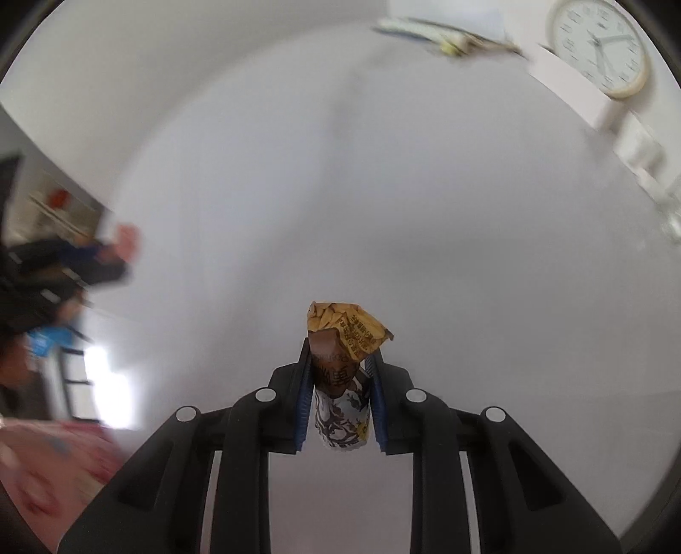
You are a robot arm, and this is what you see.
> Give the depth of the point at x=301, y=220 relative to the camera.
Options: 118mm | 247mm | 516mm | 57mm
247mm
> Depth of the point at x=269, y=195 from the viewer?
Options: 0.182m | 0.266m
0.266m
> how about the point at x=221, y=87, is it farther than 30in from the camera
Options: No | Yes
No
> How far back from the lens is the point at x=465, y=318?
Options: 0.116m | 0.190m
0.190m
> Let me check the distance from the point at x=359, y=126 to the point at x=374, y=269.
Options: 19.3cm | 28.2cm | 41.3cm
19.3cm
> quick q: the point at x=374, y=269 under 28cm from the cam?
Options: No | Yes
Yes
